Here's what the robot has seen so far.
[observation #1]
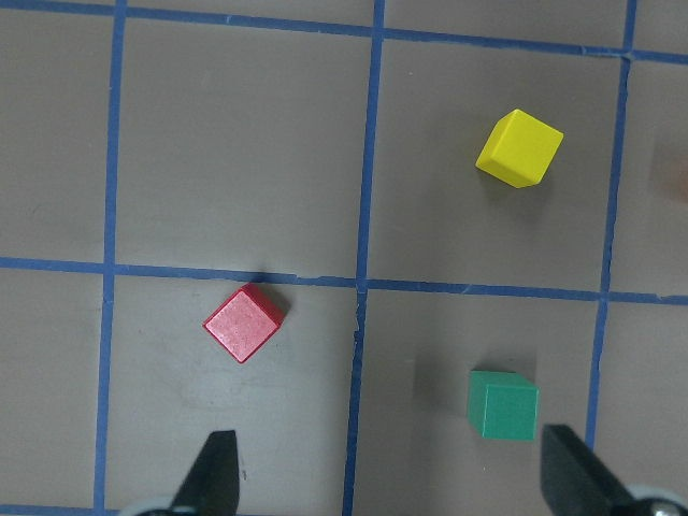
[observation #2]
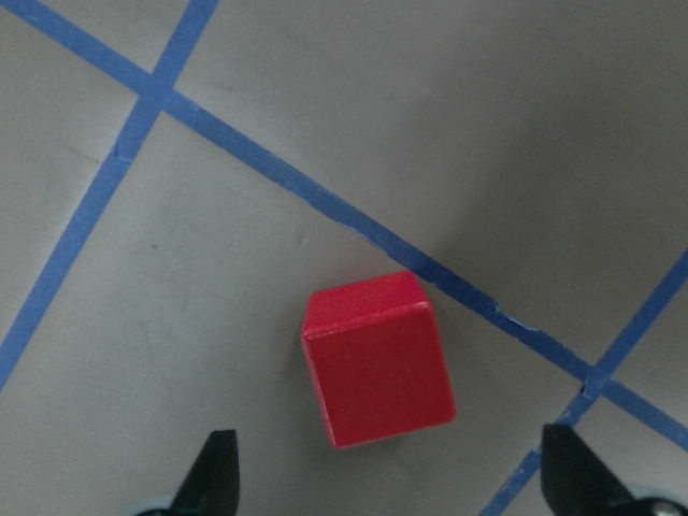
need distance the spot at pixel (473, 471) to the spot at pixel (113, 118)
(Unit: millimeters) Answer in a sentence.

The direct distance between the spot at pixel (473, 471) and the spot at pixel (113, 118) works out to 233mm.

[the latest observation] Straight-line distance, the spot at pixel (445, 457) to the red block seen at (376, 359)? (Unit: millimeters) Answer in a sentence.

The spot at pixel (445, 457) and the red block seen at (376, 359) are 96mm apart.

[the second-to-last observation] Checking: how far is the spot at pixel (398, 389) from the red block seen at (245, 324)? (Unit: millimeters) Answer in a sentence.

Going straight from the spot at pixel (398, 389) to the red block seen at (245, 324) covers 167mm.

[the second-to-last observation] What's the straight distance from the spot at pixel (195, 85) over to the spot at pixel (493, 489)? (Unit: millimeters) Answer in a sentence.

The spot at pixel (195, 85) and the spot at pixel (493, 489) sit about 490mm from each other.

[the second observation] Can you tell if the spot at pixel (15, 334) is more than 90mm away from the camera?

Yes.

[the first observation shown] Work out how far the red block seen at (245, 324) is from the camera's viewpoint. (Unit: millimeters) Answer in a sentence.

The z-distance from the camera to the red block seen at (245, 324) is 430mm.

